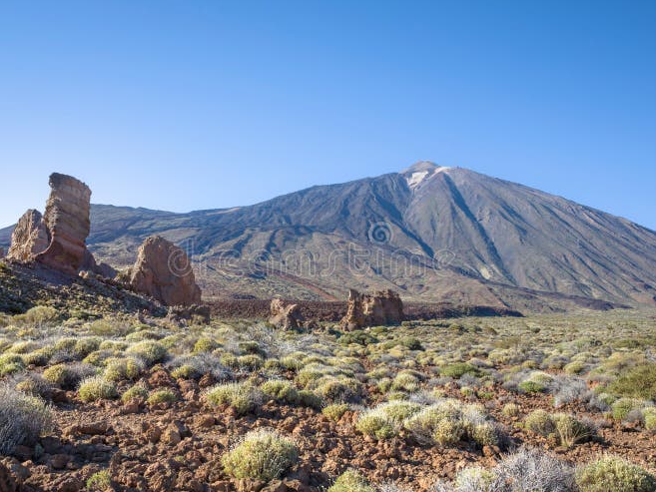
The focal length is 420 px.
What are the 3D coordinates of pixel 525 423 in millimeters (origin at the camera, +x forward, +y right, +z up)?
(7495, 3496, -3161)

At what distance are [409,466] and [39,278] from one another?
79.8 feet

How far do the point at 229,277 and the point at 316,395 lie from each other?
2788 inches

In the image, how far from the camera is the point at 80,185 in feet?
87.0

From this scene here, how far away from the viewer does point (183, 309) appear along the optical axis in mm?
23660

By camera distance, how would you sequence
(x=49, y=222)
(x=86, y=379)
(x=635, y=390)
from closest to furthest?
(x=86, y=379) < (x=635, y=390) < (x=49, y=222)

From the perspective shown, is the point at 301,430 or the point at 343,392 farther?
the point at 343,392

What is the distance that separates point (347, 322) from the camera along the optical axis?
3391 cm

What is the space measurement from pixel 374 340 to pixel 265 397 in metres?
18.8

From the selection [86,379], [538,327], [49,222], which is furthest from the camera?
[538,327]

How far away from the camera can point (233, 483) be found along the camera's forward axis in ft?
13.8

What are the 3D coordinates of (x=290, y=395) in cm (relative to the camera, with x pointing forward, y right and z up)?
(768, -71, -277)

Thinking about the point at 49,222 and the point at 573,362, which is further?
the point at 49,222

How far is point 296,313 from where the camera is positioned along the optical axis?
100 feet

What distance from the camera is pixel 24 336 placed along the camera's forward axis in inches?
480

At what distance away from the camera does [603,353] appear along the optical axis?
18.4 metres

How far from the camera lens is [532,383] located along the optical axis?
1156 centimetres

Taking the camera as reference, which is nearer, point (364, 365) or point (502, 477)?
point (502, 477)

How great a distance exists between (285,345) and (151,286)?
51.3ft

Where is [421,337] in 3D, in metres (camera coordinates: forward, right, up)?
(27.53, 6.11, -6.05)

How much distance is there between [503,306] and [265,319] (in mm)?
51511

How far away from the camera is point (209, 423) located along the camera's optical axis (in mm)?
5954

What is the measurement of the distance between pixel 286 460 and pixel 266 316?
38156 mm
